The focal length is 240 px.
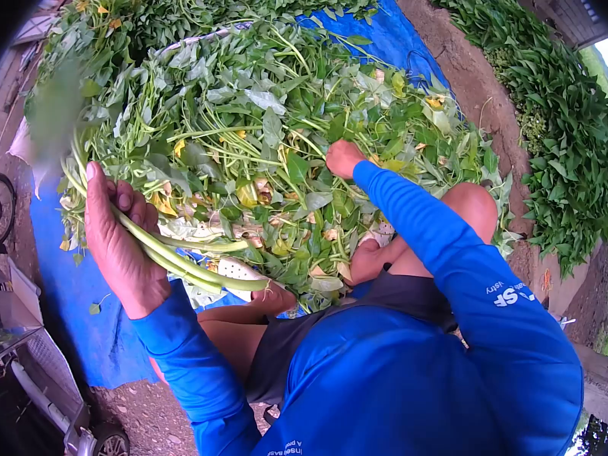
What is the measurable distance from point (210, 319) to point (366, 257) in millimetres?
442

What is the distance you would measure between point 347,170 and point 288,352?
1.249ft

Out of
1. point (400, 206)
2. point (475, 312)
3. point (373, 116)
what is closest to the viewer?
point (475, 312)

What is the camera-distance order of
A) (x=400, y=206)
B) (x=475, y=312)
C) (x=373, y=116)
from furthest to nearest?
(x=373, y=116) > (x=400, y=206) > (x=475, y=312)

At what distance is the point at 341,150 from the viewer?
477mm

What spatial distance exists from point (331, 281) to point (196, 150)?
20.16 inches

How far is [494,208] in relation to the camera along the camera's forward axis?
33.1cm

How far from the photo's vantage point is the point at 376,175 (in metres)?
0.41

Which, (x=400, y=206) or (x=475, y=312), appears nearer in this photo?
(x=475, y=312)

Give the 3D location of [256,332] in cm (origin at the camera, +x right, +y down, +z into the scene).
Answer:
(-9.1, 19.3, 40.0)

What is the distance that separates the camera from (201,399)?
226 millimetres

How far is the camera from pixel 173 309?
223 mm

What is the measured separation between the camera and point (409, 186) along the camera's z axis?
0.37 m

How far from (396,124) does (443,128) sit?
201 millimetres

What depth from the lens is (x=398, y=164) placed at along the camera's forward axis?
633 mm

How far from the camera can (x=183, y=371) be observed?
218mm

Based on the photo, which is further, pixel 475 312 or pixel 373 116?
pixel 373 116

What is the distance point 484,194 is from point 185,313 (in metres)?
0.50

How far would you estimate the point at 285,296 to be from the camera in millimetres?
666

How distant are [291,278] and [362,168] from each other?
1.389 feet

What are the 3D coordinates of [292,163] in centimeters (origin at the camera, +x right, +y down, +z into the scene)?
(-3.1, -16.7, 59.3)

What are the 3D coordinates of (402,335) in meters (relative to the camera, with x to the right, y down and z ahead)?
(0.143, 0.158, 0.295)
